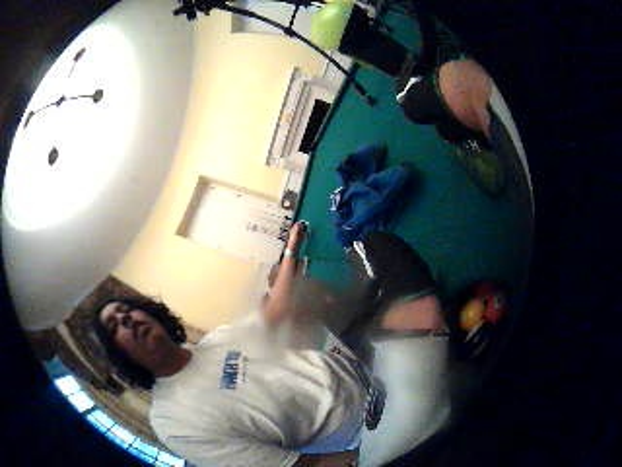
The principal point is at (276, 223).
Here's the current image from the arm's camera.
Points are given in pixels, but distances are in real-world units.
Q: I'm wondering how far the spot at (269, 179) is from the spot at (226, 166).
A: 0.93 m
Q: Camera distance of the spot at (195, 216)?
A: 2.90 m
Q: i need the depth for the spot at (241, 195)
A: 3.14 m
Q: Please compare the spot at (193, 251) and the spot at (269, 179) and say which is nearer to the camera.
A: the spot at (193, 251)
Q: How far back from the lens is the spot at (226, 166)?
A: 2.90 m
Q: Quick one: depth of the spot at (253, 176)?
A: 2.98 m
Q: Less than 1 m from the camera: is that where the spot at (251, 201) is?
A: no
